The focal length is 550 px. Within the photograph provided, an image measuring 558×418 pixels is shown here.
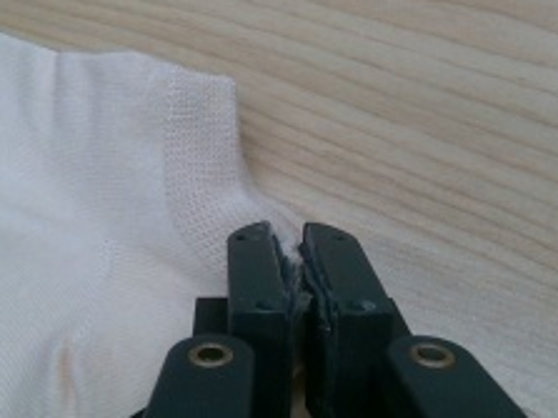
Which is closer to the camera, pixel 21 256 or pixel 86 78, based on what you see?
pixel 21 256

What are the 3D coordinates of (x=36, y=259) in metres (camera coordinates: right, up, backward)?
(-0.053, -0.011, -0.114)

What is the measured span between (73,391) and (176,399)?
0.042 m

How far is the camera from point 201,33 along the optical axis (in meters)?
0.164

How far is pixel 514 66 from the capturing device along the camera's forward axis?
0.139 m

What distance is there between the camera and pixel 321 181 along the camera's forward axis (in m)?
0.130

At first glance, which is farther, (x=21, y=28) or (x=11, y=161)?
(x=21, y=28)

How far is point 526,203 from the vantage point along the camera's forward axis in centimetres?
11.9

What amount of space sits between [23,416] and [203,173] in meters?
0.057

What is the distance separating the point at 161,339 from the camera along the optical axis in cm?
9.5

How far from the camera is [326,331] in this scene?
7.7cm

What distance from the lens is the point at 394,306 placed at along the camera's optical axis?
0.271 feet

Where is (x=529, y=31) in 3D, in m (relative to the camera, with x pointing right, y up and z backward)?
(0.063, 0.045, -0.144)

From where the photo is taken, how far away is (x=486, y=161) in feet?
0.414

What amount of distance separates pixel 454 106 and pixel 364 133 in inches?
0.88

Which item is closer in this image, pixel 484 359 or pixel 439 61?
pixel 484 359

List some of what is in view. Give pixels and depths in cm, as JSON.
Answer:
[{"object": "sock", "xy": [3, 203], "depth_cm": 12.8}]

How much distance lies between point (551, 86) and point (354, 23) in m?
0.053
